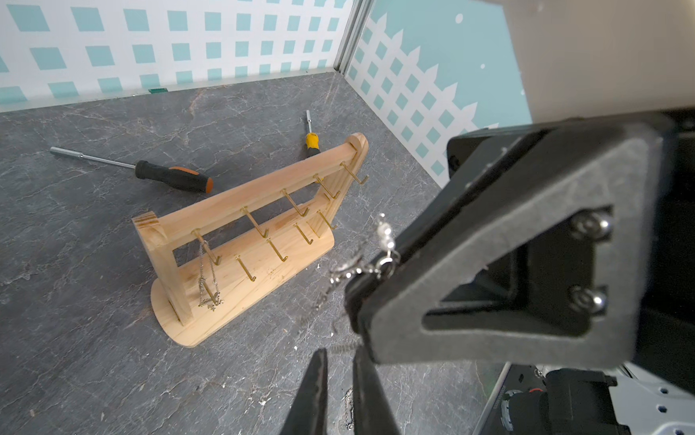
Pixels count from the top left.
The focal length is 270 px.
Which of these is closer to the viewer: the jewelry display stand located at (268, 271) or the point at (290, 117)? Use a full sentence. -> For the jewelry display stand located at (268, 271) versus the point at (290, 117), closer to the camera is the jewelry display stand located at (268, 271).
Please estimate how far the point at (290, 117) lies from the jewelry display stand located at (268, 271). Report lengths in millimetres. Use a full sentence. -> The point at (290, 117) and the jewelry display stand located at (268, 271) sit about 338 mm from each other.
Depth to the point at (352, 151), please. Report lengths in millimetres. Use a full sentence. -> The distance between the lens and the point at (352, 151) is 295 mm.
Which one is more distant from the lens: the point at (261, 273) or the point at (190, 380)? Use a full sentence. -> From the camera's viewpoint, the farther of the point at (261, 273) and the point at (190, 380) is the point at (261, 273).
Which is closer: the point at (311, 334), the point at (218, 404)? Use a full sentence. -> For the point at (311, 334) versus the point at (218, 404), closer to the camera is the point at (218, 404).
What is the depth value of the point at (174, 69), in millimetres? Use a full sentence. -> The range from the camera to the point at (174, 69) is 497 mm.
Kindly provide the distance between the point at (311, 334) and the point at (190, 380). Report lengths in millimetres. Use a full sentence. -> The straight-line distance between the point at (311, 334) and the point at (190, 380) is 144 mm.
